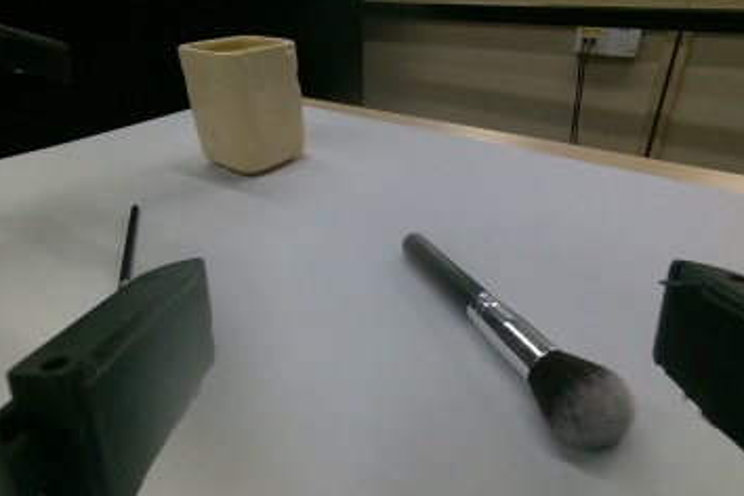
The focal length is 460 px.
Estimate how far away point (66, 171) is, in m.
0.446
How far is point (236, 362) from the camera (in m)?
0.222
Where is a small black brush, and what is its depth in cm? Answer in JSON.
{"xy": [585, 398], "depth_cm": 16.8}
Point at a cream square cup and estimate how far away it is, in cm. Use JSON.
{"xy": [240, 70], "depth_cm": 36.9}
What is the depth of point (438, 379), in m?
0.208
